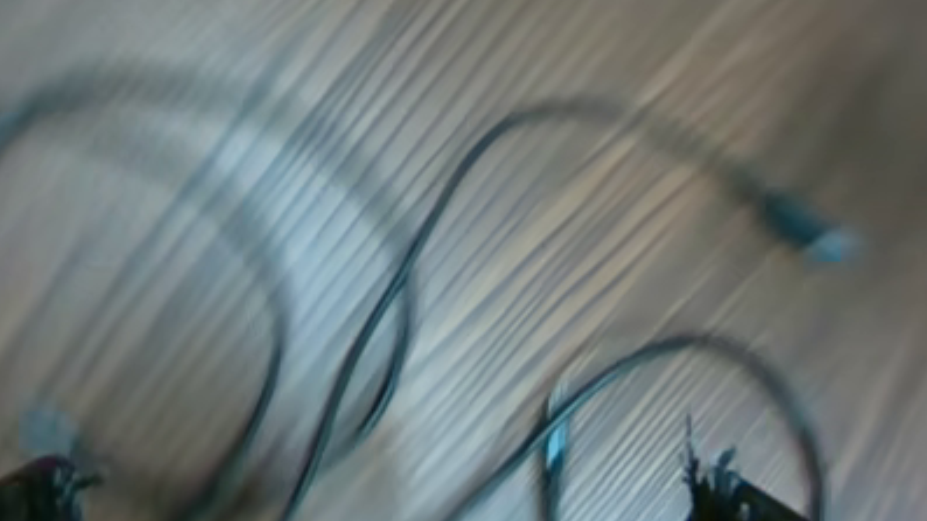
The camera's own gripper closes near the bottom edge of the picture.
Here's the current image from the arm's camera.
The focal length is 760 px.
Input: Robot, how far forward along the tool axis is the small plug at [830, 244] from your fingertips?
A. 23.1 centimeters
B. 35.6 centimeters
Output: A. 23.1 centimeters
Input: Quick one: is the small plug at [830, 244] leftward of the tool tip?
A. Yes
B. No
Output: B. No
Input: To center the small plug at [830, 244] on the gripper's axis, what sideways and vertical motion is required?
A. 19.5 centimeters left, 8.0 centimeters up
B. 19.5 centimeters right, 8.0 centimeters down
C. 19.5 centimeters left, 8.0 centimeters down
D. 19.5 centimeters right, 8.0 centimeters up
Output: B. 19.5 centimeters right, 8.0 centimeters down
